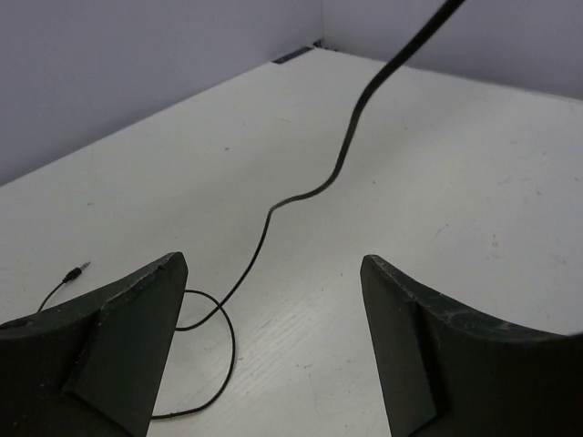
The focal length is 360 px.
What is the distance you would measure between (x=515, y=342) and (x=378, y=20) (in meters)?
0.82

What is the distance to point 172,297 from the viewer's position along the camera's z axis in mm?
136

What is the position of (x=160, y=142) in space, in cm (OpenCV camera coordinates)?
(-20.2, -13.0, 58.3)

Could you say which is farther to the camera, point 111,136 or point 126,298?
point 111,136

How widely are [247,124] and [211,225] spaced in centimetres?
23.6

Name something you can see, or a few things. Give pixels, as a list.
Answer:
- cable (302, 196)

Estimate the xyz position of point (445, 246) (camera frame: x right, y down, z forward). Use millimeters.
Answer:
(161, 24, 354)

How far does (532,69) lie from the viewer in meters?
0.58

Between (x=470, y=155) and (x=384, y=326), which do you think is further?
(x=470, y=155)

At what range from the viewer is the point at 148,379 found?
113 millimetres

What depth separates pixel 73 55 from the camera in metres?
0.54

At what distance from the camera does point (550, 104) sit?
1.692 feet

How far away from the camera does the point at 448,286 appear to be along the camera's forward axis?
32.1cm

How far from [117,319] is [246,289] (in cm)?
25.7

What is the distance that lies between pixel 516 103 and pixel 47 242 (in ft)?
2.22

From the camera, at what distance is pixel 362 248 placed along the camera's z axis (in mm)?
367

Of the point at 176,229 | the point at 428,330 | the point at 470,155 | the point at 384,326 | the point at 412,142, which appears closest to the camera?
the point at 428,330

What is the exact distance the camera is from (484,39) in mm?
609
